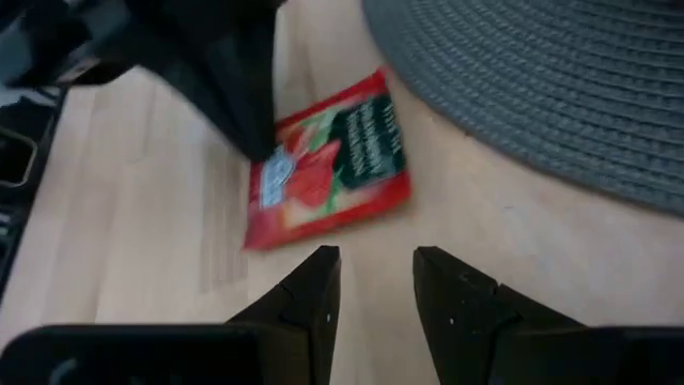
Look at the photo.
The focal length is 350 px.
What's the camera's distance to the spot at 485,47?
0.145m
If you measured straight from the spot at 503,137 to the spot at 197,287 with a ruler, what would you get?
0.142m
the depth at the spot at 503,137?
0.126m
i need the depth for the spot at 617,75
0.118m
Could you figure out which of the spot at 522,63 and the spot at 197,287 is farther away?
The spot at 197,287
